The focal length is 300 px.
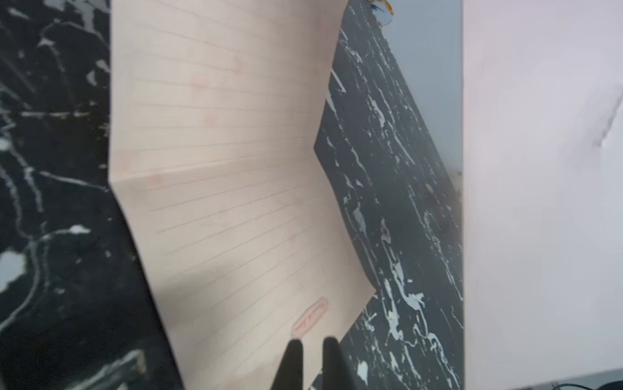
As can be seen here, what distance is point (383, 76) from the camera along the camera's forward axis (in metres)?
0.456

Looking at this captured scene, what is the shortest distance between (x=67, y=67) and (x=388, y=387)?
220mm

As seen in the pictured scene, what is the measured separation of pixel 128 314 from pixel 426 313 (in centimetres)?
24.7

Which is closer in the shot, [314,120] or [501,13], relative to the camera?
[501,13]

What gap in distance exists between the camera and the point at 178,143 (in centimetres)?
12.2

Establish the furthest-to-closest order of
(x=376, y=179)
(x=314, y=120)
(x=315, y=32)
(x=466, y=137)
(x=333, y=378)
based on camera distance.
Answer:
(x=376, y=179) > (x=314, y=120) > (x=315, y=32) > (x=466, y=137) > (x=333, y=378)

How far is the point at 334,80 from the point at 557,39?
0.723 ft

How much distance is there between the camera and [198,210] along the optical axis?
128 mm

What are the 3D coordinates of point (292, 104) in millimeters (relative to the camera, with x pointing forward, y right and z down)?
(174, -11, -49)

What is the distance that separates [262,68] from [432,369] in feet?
0.796

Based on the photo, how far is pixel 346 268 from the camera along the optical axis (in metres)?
0.199

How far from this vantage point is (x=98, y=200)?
10.2cm

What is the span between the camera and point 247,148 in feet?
0.508

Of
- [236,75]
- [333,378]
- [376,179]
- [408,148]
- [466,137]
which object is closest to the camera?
[333,378]

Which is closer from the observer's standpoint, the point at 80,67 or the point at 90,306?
the point at 90,306

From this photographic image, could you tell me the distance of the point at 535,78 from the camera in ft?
0.315

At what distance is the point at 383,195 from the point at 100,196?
234 mm

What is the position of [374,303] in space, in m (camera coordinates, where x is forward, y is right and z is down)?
(0.212, 0.043, 0.069)

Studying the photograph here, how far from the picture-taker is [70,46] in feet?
0.365

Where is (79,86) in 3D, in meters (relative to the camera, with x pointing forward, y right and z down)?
(0.109, -0.084, -0.037)

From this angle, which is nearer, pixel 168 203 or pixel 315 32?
pixel 168 203

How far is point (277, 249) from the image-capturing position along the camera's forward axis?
15.5 cm
